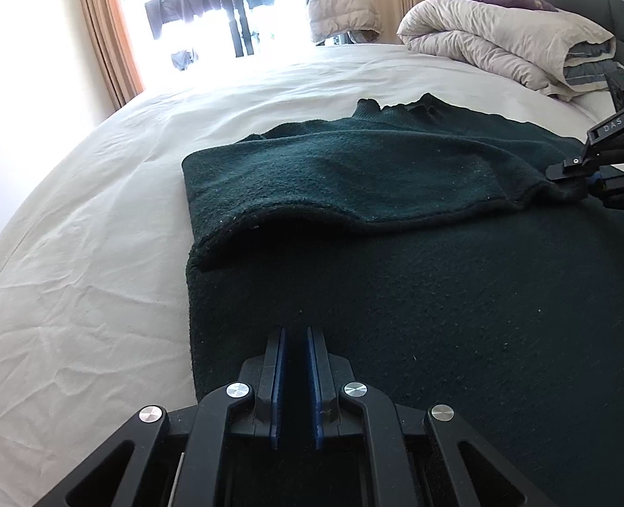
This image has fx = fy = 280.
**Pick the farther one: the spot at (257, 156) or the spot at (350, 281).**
spot at (257, 156)

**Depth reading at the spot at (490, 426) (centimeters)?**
8.3

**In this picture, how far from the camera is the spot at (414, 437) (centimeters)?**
6.0

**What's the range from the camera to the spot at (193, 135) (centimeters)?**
33.2

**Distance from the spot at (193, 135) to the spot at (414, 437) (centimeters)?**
38.7

